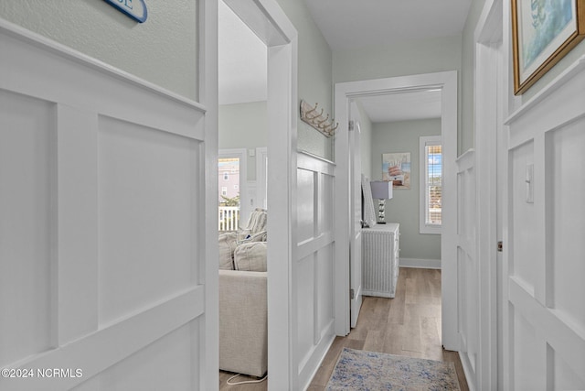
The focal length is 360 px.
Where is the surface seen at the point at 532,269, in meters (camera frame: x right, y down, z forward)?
(0.77, 0.24, 1.15)

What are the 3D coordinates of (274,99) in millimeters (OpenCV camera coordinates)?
(-99, -535, 1994)

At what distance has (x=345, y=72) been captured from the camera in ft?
10.00

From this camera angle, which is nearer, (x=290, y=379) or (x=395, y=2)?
(x=290, y=379)

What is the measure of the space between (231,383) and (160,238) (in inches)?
67.0

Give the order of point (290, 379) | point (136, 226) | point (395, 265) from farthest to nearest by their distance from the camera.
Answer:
point (395, 265) > point (290, 379) > point (136, 226)

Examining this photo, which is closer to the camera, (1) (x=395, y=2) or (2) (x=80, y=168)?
(2) (x=80, y=168)

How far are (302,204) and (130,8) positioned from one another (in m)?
1.53

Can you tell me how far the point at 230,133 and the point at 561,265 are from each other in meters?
5.36

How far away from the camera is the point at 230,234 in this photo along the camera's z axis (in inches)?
108

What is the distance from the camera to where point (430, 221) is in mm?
5934

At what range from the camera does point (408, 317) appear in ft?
11.5

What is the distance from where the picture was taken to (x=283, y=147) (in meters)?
1.97

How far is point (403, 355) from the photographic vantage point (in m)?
2.66

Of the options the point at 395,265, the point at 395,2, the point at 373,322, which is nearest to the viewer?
the point at 395,2

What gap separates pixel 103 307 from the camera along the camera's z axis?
0.77 m

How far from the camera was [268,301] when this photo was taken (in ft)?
6.63

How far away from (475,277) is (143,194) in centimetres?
198

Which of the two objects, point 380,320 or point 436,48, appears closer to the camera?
point 436,48

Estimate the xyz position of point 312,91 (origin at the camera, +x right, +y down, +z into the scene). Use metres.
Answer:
(0.14, -0.72, 2.46)

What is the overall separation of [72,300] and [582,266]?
1105 mm

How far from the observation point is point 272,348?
200cm

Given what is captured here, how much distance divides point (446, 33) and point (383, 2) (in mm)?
712
